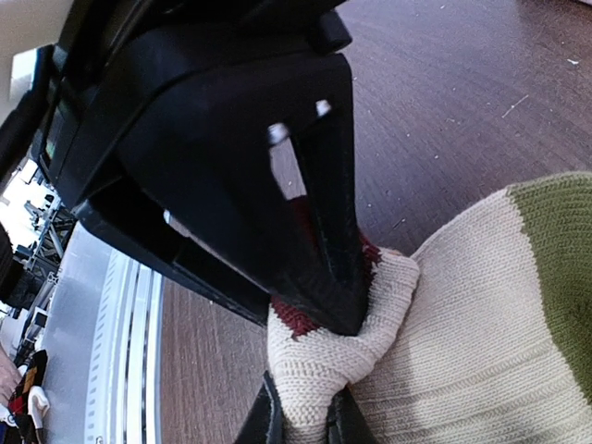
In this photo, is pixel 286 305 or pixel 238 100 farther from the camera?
pixel 286 305

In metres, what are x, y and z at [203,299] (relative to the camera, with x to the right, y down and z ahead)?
(-0.058, 0.047, 0.176)

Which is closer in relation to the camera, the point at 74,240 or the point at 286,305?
the point at 286,305

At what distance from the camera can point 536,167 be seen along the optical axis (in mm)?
91

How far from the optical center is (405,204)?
12.3 cm

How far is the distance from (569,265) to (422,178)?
7.3cm

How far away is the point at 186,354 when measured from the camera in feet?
0.53

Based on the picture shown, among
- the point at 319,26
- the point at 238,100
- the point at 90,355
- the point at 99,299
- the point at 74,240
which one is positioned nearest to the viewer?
the point at 238,100

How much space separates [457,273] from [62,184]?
4.35 inches

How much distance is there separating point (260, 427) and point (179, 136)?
0.07 m

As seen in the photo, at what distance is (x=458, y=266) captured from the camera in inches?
3.19

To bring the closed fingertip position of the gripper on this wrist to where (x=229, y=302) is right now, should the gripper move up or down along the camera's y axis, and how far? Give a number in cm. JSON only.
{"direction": "up", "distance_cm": 3.1}

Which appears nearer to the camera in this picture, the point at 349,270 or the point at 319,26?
the point at 319,26

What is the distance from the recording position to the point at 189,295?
0.615 ft

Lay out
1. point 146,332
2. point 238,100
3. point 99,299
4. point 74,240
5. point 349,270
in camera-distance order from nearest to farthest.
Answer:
point 238,100, point 349,270, point 146,332, point 99,299, point 74,240

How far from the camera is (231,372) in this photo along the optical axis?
13.4 cm

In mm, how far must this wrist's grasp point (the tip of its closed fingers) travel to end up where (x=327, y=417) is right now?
26

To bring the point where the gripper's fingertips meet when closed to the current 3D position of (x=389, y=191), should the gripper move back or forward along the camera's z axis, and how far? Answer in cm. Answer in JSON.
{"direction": "forward", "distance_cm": 3.9}

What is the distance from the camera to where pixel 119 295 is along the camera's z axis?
0.841ft

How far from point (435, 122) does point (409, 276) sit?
8.2 cm

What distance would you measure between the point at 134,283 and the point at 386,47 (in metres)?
0.28

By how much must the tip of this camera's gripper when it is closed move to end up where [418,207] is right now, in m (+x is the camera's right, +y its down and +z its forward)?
(0.045, -0.059, 0.026)

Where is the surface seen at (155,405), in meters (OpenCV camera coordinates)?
(-0.088, 0.113, 0.155)

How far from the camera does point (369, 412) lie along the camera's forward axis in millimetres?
81

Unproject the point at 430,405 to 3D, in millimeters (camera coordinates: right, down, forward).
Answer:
(37, 52, 72)

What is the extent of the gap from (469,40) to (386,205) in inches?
4.69

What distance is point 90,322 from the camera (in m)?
0.28
